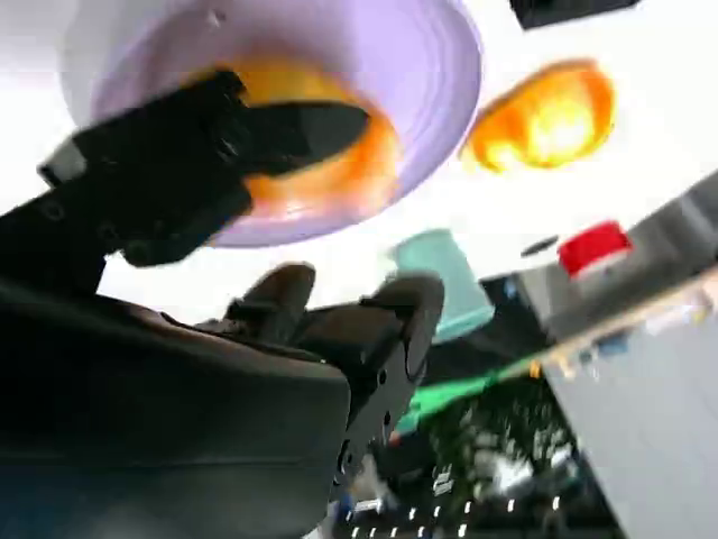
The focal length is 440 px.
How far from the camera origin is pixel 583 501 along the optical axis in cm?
388.7

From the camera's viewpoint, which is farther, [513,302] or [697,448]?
[697,448]

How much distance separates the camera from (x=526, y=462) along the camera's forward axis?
396.0 cm

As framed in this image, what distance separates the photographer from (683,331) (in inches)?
78.45

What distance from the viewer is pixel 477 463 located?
4.04 m

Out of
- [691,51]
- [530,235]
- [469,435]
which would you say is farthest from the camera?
[469,435]

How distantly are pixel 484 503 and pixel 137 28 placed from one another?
4.76m

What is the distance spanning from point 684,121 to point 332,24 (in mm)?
397

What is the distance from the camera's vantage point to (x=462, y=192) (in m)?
0.39

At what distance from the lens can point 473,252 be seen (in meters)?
0.55

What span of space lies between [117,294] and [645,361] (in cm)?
247.5

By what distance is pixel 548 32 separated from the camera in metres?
0.25

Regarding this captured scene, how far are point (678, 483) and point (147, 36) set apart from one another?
9.313 feet

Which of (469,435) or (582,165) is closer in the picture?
(582,165)

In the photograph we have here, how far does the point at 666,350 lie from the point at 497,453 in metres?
2.35

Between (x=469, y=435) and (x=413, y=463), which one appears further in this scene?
(x=469, y=435)

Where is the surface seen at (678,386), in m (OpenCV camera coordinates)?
(1.517, 0.539, 2.071)

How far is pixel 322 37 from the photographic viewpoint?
0.651 feet

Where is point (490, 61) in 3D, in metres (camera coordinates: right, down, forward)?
(0.076, -0.123, 0.253)

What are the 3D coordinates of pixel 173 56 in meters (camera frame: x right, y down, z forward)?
(-0.077, -0.090, 0.181)

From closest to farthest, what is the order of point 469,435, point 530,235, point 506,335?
point 530,235, point 506,335, point 469,435

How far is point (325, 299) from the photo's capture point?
1.707 feet

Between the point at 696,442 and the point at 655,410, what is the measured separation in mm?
200
